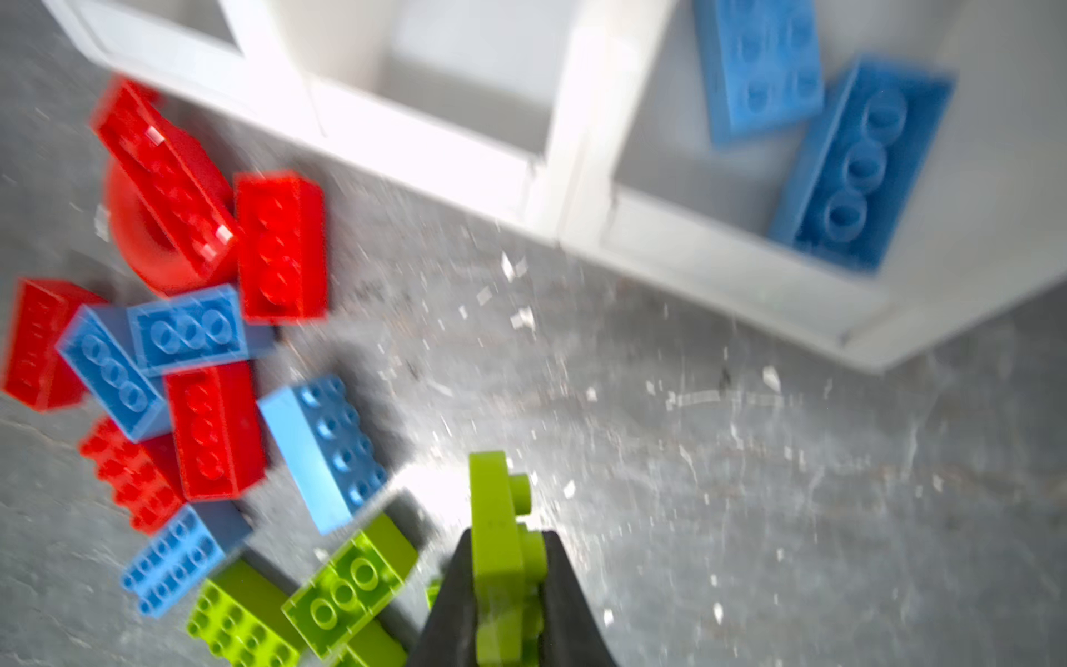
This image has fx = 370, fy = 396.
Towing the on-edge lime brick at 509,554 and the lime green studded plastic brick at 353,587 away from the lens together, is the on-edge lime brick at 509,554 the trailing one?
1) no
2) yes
2)
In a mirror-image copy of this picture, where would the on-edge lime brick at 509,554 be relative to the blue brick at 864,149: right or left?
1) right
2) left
1)
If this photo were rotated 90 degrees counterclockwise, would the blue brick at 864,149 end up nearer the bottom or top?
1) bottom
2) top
2)
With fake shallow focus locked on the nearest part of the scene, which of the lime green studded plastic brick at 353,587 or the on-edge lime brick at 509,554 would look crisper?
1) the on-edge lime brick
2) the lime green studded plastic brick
1)
